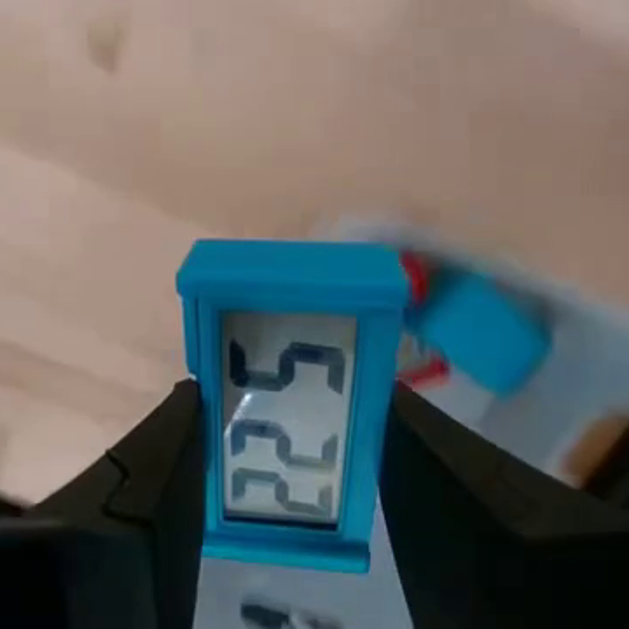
- the blue digital clock camera distance (inches): 3.5
- the blue digital clock measured length (inches): 2.4
- the blue digital clock est. width (inches): 1.2
